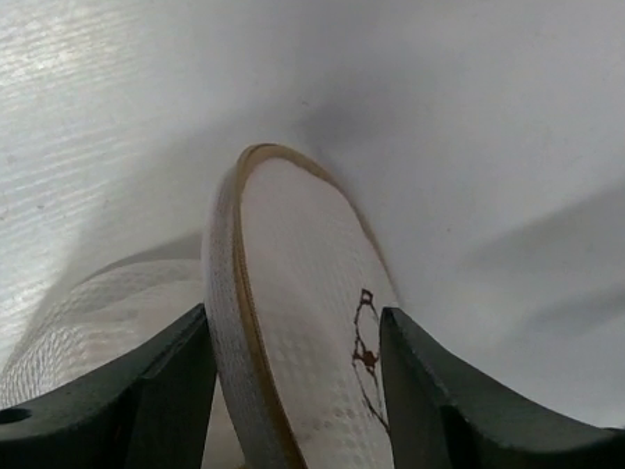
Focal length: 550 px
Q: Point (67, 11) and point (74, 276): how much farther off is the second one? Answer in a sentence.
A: My estimate is 3.2 cm.
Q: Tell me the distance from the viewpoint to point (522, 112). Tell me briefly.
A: 26.5 cm or so.
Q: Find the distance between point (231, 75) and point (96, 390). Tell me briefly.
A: Estimated: 17.1 cm.
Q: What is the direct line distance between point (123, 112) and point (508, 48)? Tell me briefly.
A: roughly 17.5 cm
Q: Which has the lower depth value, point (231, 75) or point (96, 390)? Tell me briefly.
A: Looks like point (96, 390).
